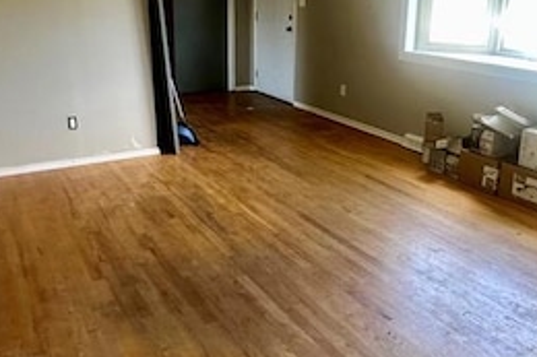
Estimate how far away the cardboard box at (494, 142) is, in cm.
374.4
